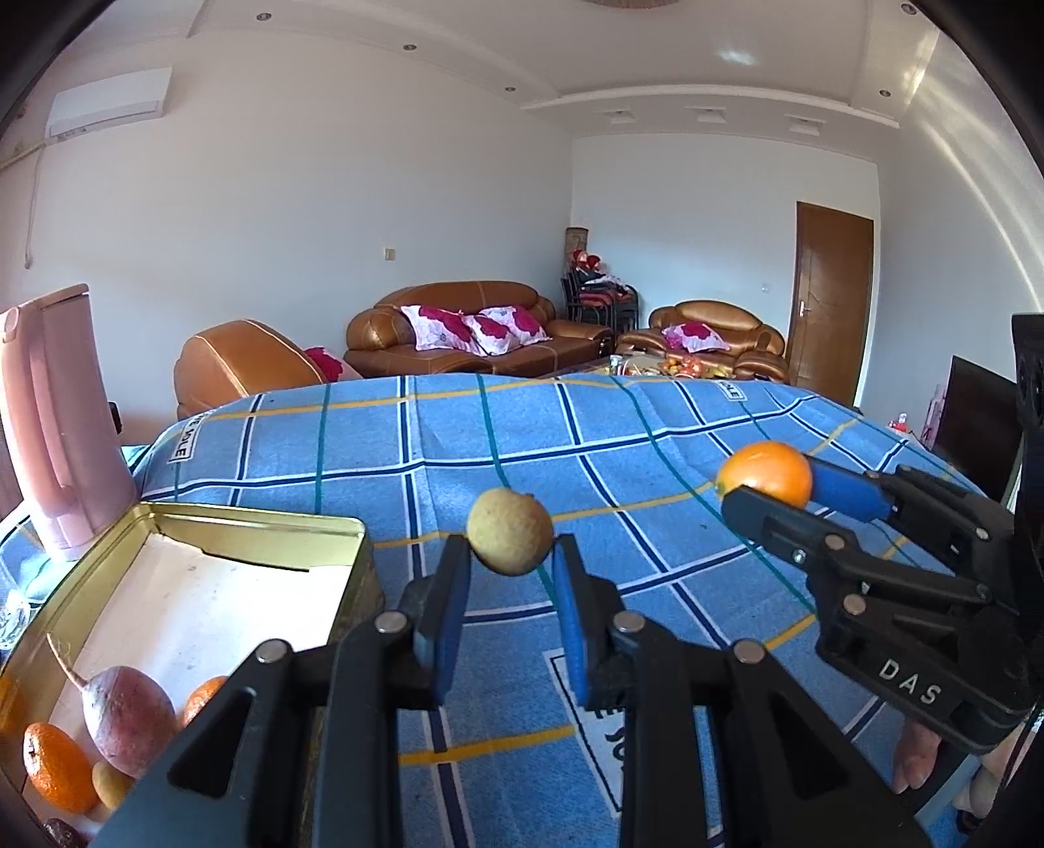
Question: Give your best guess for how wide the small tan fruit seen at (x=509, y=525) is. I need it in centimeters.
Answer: 2.6

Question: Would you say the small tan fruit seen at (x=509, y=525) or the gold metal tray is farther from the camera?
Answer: gold metal tray

